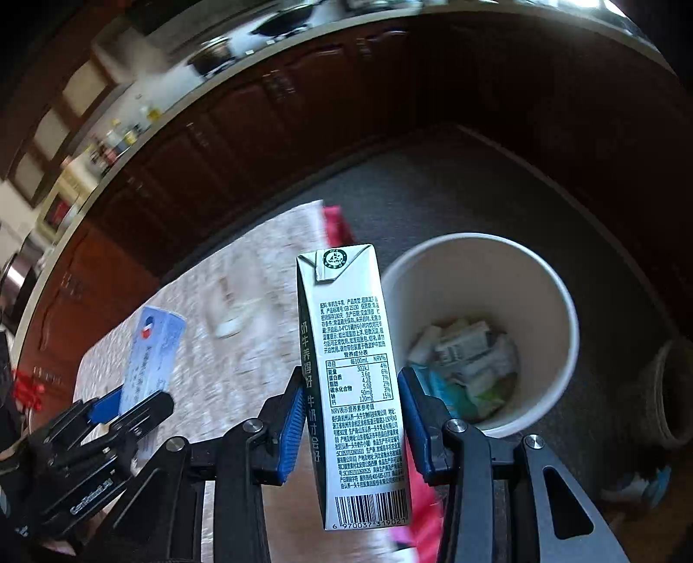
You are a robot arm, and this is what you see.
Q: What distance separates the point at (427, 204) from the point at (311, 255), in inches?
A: Approx. 41.8 in.
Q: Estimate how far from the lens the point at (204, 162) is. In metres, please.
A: Approx. 1.001 m.
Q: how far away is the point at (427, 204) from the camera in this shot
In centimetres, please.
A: Approx. 103.4 cm.
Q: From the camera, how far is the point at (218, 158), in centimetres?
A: Approx. 101.8 cm.
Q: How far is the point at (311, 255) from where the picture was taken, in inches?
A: Approx. 4.7 in.
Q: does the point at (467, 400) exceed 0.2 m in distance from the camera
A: Yes.
